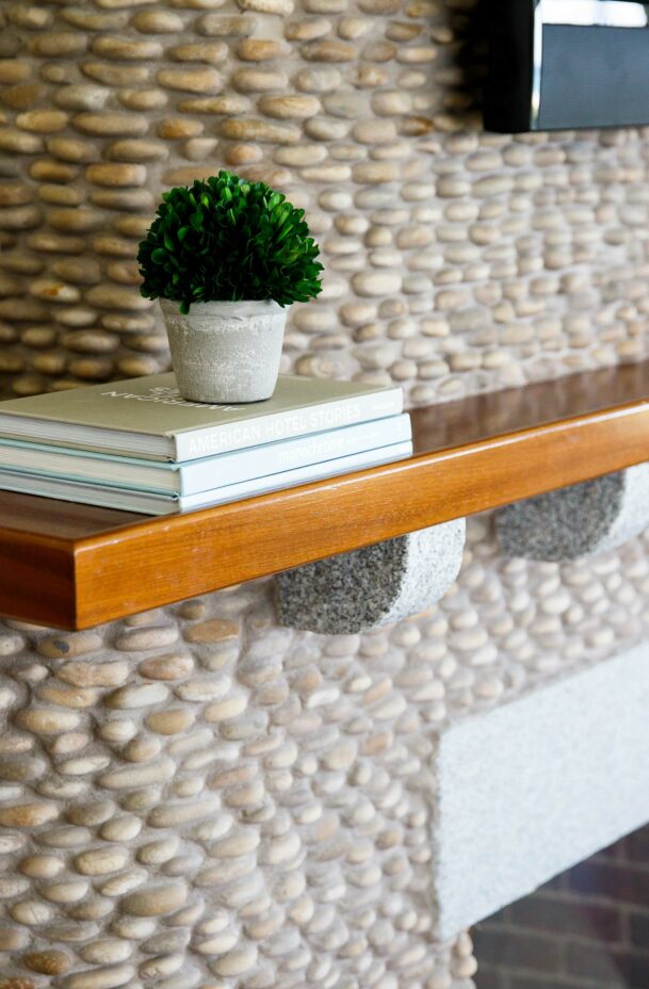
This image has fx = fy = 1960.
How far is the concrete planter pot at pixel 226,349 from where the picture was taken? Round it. roughly 6 feet
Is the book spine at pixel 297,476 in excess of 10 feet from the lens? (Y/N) N
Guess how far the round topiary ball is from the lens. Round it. roughly 6 feet
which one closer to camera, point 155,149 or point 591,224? point 155,149
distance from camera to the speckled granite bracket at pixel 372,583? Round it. roughly 7 feet
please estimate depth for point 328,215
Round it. roughly 7 feet
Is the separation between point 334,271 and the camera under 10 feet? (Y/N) Y
